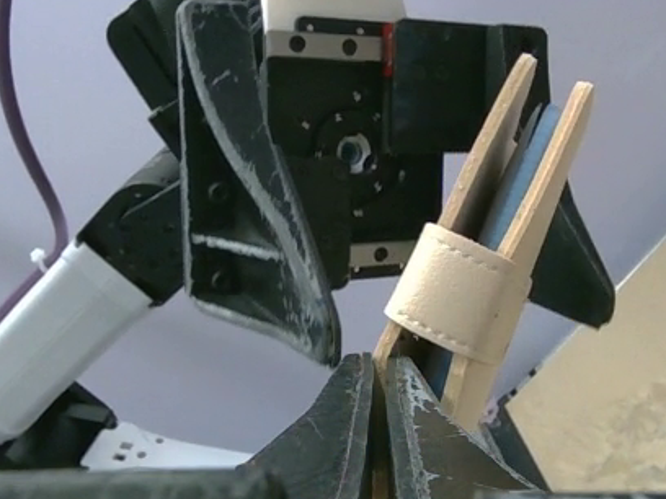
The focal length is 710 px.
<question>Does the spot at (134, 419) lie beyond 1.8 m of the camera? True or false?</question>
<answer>false</answer>
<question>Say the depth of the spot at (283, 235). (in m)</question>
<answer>It's roughly 0.198 m from the lens.</answer>
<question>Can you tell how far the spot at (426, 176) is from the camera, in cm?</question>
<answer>About 28.3 cm.</answer>
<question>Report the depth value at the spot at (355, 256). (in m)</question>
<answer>Looks like 0.274 m.</answer>
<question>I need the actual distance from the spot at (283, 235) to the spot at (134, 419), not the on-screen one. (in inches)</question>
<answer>Around 25.3 in.</answer>
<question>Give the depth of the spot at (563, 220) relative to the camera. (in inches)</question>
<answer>The depth is 8.9 in.</answer>
